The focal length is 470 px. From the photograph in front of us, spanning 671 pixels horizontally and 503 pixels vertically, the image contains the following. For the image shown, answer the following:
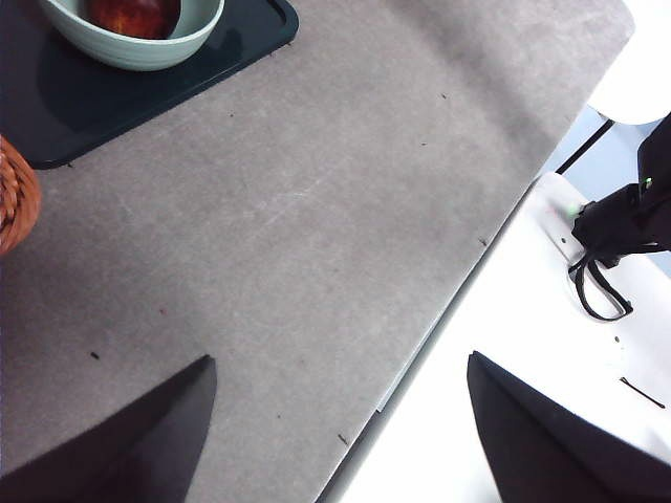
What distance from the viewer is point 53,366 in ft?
0.853

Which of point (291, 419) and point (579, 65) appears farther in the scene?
point (579, 65)

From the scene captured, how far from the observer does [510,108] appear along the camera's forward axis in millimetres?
528

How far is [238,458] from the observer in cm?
28.3

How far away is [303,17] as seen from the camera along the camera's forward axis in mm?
441

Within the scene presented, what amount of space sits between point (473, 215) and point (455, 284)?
0.256 ft

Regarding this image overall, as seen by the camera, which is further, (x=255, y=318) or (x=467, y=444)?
(x=467, y=444)

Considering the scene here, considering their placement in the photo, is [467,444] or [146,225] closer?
[146,225]

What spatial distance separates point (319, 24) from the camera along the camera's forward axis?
0.446m

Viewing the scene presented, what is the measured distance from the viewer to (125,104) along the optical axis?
1.084ft

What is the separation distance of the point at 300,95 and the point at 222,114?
0.243 ft

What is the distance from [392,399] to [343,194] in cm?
16.3

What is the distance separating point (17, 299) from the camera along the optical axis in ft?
0.865

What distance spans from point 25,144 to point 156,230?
91mm

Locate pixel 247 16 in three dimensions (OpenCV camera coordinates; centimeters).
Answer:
(-8.1, -20.1, 40.8)

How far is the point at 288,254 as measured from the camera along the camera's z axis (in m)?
0.346

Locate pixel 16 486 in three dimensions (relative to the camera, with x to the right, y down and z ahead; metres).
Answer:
(-0.048, 0.034, 0.069)

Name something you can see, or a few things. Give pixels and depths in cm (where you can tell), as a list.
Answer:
- bowl [148, 48]: 29.7 cm
- plum [132, 14]
